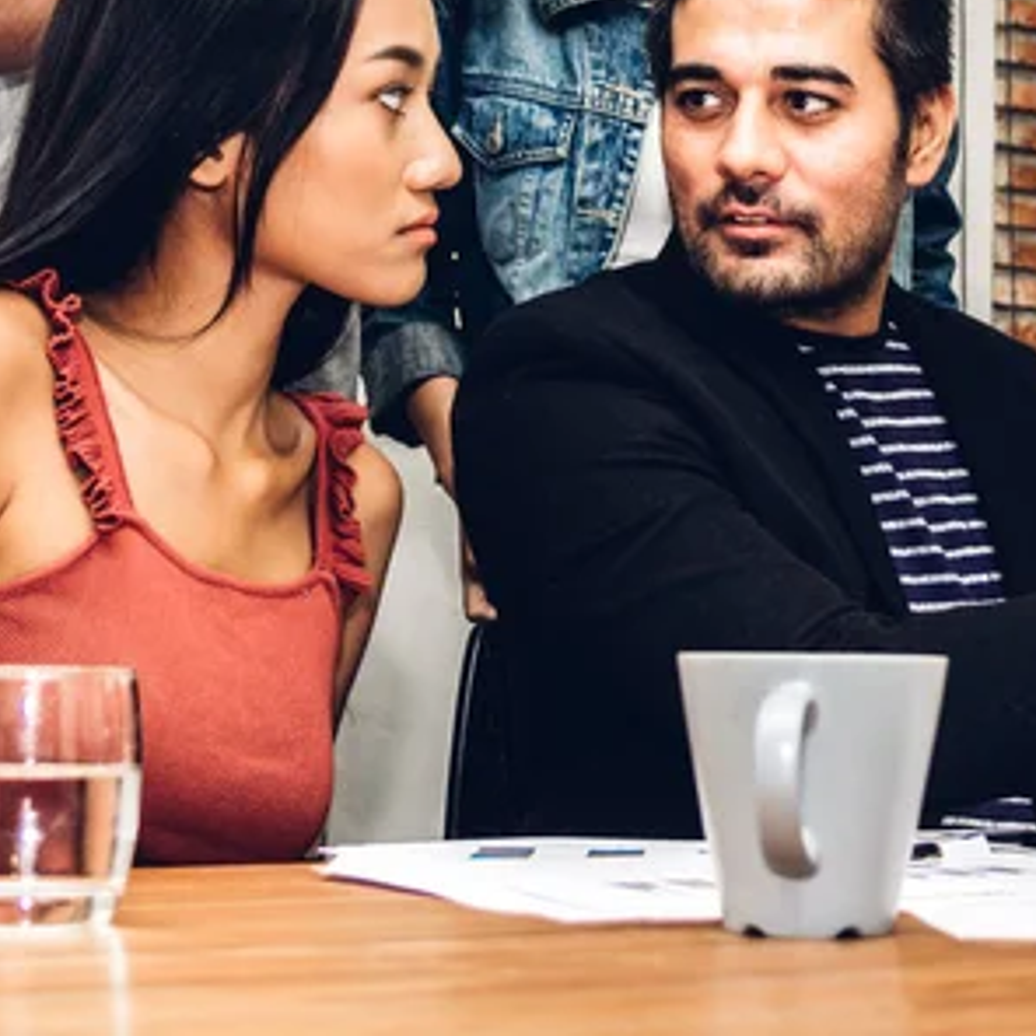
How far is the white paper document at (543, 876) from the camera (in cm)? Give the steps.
Opposite edges: (322, 874), (715, 874)
Real size ≈ 16.1 cm
Apparent size = 715 - 322 = 393 px
Focal length ≈ 2640 px
Distance = focal length × real size / apparent size = 2640 × 16.1 / 393 = 108.2 cm
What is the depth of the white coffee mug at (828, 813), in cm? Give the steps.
Opposite edges: (812, 654), (812, 939)
Real size ≈ 9.6 cm
Apparent size = 939 - 654 = 285 px
Distance = focal length × real size / apparent size = 2640 × 9.6 / 285 = 88.9 cm
